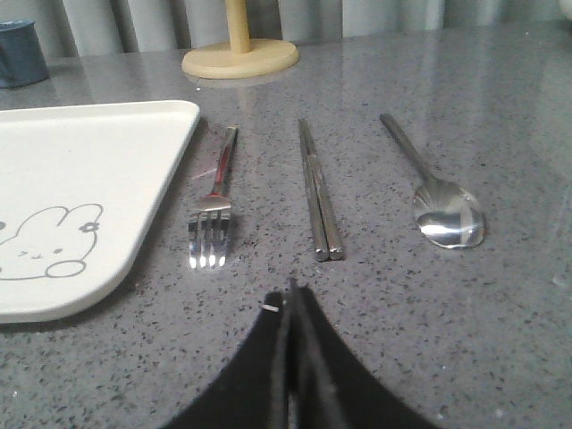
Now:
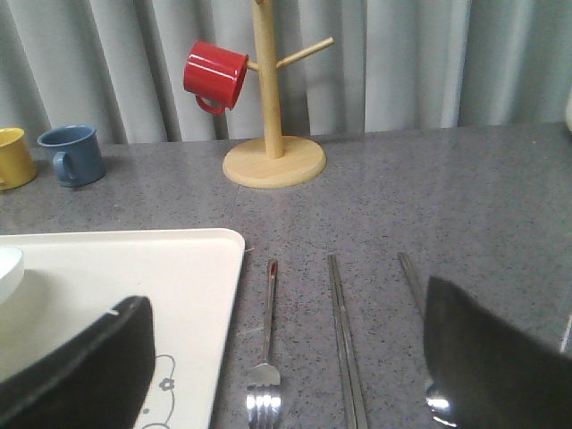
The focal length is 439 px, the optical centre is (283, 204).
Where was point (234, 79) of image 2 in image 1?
out of view
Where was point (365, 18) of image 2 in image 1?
out of view
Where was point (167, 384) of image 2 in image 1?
[90, 227]
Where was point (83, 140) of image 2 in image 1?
[18, 29]
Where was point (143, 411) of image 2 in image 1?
[54, 251]
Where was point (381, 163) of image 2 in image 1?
[360, 55]
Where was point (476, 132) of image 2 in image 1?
[464, 31]
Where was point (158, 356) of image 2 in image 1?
[82, 205]
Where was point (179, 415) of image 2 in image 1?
[100, 250]
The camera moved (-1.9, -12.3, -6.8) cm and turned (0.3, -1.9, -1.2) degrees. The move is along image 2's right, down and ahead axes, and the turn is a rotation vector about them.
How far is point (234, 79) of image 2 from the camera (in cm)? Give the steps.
In image 1: out of view, so can't triangulate
Depth by eye ≈ 54.9 cm
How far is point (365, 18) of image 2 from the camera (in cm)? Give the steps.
In image 1: out of view, so can't triangulate
Depth by eye ≈ 63.3 cm
